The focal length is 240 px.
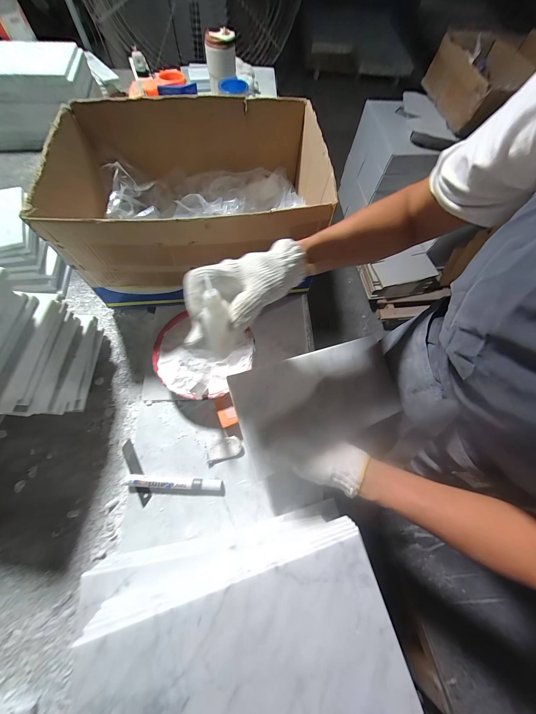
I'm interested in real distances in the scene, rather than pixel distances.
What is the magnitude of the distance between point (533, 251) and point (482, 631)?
28.05 inches

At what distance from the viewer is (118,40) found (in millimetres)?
977

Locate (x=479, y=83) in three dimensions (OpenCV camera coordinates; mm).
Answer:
(878, -1137, 1011)

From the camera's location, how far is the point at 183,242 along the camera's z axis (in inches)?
13.59

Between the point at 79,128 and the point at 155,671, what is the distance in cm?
75.4

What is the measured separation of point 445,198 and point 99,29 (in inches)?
61.26

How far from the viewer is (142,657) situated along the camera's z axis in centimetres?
23.5

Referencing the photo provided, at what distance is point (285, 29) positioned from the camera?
36.25 inches

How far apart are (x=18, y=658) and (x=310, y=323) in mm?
661

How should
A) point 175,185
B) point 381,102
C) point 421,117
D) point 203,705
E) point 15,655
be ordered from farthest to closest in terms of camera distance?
point 381,102
point 421,117
point 175,185
point 15,655
point 203,705

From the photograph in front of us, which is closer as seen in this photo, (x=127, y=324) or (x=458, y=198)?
(x=458, y=198)

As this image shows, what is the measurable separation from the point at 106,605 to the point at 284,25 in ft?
5.445

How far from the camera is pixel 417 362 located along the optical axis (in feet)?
1.228

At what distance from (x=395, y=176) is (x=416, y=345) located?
3.968ft

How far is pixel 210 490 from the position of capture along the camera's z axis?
1.241 feet

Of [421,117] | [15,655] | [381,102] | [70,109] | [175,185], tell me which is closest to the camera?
[15,655]

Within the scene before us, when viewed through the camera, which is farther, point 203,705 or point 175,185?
point 175,185

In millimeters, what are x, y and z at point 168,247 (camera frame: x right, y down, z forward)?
(-144, -158, 351)

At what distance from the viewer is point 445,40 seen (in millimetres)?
1035

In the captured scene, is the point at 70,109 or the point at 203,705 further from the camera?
the point at 70,109

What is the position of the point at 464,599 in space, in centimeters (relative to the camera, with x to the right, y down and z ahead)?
(39.1, 48.3, 48.4)

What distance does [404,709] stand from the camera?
231mm

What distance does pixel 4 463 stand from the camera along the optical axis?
39.2cm
